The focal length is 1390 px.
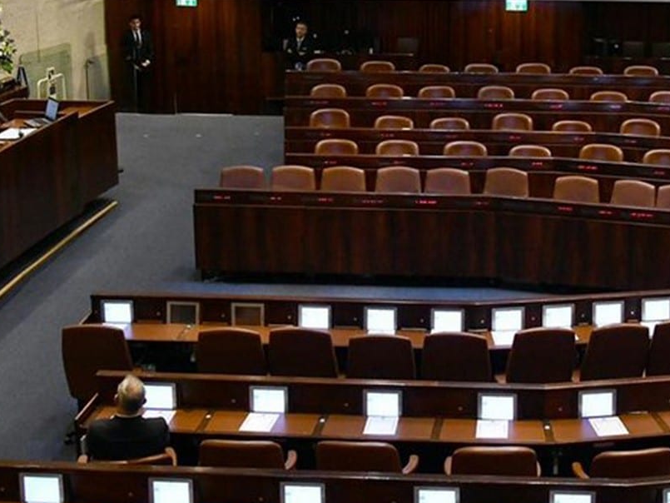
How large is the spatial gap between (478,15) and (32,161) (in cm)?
999

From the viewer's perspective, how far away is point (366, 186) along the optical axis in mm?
13717

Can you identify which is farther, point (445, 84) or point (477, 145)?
point (445, 84)

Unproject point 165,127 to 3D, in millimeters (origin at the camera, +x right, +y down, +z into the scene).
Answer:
(-2373, -1728, 19385)

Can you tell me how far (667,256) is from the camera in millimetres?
11923

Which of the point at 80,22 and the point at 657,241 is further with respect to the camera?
the point at 80,22

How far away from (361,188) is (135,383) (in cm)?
628

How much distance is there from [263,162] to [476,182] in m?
4.11

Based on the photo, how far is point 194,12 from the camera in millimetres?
21389

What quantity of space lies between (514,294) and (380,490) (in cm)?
603

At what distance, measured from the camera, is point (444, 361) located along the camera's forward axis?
353 inches

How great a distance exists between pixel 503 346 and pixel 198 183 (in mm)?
7558

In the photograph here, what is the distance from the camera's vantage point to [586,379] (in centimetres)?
909

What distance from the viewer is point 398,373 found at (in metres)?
8.96

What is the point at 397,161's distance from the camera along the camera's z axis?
13847mm

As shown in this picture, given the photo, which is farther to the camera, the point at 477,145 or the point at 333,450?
the point at 477,145

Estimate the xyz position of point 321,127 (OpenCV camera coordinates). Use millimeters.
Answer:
(-147, -1355, 15254)

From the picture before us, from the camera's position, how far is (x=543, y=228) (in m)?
12.4

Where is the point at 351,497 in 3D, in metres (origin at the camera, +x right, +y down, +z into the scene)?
(0.08, 1.21, 6.80)

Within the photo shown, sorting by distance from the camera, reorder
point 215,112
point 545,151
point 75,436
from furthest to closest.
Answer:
point 215,112 > point 545,151 > point 75,436

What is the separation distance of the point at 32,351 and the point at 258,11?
37.3 feet

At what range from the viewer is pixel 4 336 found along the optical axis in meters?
11.2

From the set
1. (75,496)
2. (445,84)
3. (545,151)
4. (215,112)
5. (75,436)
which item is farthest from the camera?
(215,112)
